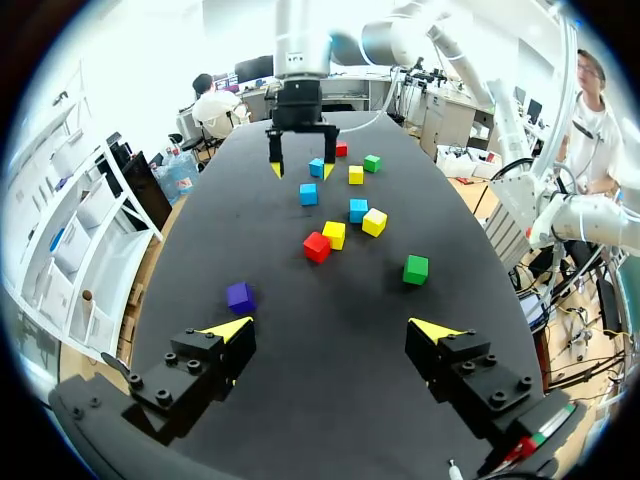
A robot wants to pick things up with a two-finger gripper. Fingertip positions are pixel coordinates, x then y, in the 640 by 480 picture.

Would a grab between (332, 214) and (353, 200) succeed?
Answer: No

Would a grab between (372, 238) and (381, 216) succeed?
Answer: Yes

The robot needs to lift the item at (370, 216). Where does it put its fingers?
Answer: [[344, 214], [388, 228]]

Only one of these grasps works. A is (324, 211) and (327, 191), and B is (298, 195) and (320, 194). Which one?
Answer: B

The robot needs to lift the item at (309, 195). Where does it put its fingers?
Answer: [[296, 198], [322, 197]]

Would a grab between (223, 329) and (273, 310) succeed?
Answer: No

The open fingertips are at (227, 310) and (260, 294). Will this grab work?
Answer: Yes

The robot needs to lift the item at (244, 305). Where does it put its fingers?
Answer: [[227, 306], [260, 296]]

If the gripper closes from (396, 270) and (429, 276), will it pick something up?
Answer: Yes

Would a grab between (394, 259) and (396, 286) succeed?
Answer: No

